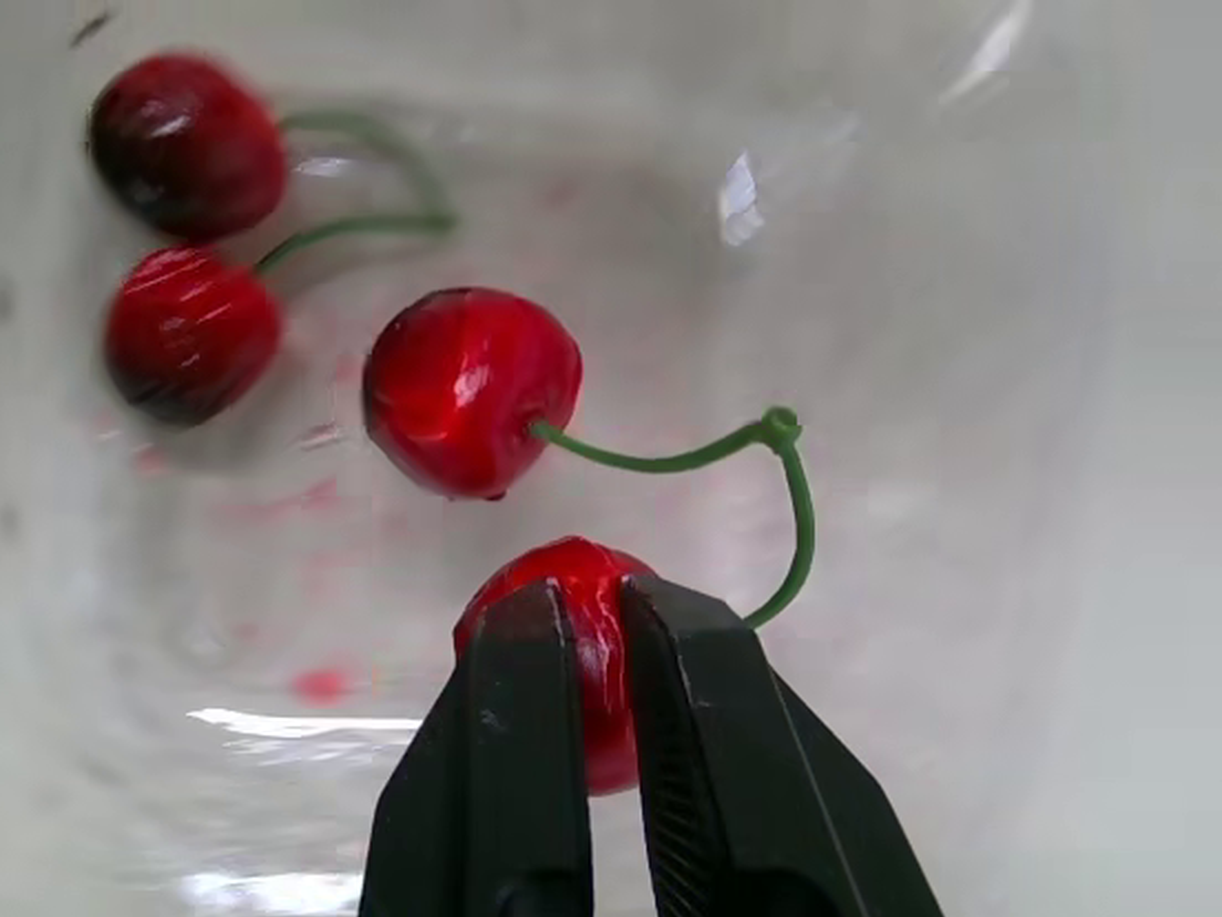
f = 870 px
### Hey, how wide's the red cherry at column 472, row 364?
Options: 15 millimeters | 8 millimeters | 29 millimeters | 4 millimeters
29 millimeters

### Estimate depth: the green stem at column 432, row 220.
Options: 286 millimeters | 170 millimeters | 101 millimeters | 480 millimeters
170 millimeters

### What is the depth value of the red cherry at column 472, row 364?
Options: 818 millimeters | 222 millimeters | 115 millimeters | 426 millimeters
115 millimeters

